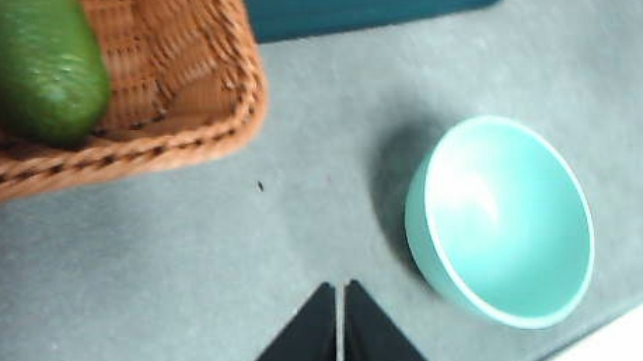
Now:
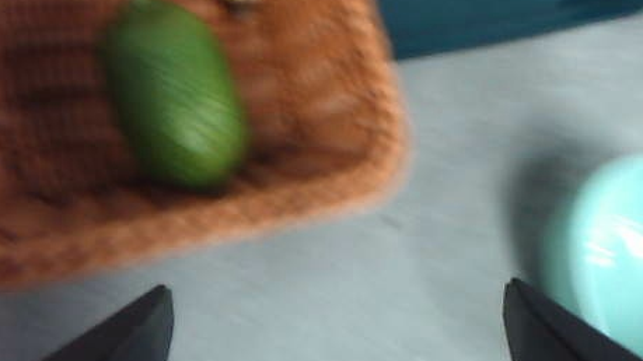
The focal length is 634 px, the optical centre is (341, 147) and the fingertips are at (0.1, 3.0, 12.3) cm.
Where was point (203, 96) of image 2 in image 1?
[64, 51]
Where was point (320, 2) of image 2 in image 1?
out of view
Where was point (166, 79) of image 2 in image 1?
[26, 34]
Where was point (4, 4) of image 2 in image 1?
out of view
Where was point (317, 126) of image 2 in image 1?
[183, 91]
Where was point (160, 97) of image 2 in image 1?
[19, 51]
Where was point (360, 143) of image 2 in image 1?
[226, 102]
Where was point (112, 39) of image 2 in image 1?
out of view
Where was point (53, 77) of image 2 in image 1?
out of view
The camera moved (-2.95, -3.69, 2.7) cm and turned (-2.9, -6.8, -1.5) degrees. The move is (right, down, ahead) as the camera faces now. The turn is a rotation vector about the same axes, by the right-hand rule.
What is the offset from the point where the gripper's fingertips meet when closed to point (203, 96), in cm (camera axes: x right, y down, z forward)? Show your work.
Match in image 1: (64, 51)
Lens distortion: small
With the camera's turn undone = (64, 51) rotated by (2.9, 6.8, 1.5) degrees = (150, 17)
Parallax in y = 17 - 96 = -79 px
Pixels from centre = 17 - 147 = -130 px
Depth = (focal length * move down - pixels from centre * move ahead) / parallax = (634 * (-3.69) - (-130) * 2.7) / (-79) = (-2339.46 - (-351)) / (-79) = -1988.46 / (-79) = 25.2 cm
Right of the camera = (x - centre x) * depth / focal length = (203 - 341) * 25.2 / 634 = -5.5 cm
Down from the camera = (y - centre y) * depth / focal length = (96 - 147) * 25.2 / 634 = -2.0 cm
Offset = (right, down, depth) - fingertips = (-5.5, -2.0, 25.2) - (0.1, 3.0, 12.3) = (-5.6, -5.0, 12.9) cm
If I closed now, would that point be between the fingertips? no
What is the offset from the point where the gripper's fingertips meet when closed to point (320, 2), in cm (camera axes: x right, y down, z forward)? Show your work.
Match in image 1: out of view, so can't triangulate
Estimated depth: about 30.2 cm
Right of the camera = (x - centre x) * depth / focal length = (320 - 341) * 30.2 / 634 = -1.0 cm
Down from the camera = (y - centre y) * depth / focal length = (2 - 147) * 30.2 / 634 = -6.9 cm
Offset = (right, down, depth) - fingertips = (-1.0, -6.9, 30.2) - (0.1, 3.0, 12.3) = (-1.1, -9.9, 17.9) cm
If I closed now, would that point be between the fingertips? no
